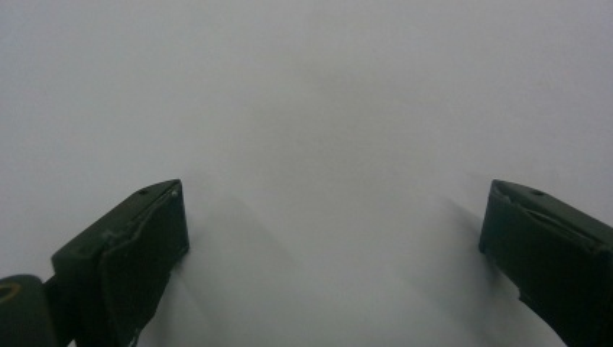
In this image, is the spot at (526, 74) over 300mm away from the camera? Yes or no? No.
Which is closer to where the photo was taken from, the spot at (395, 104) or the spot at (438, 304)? The spot at (438, 304).
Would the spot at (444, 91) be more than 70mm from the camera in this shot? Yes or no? Yes.
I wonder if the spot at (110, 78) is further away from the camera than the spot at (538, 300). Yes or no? Yes.
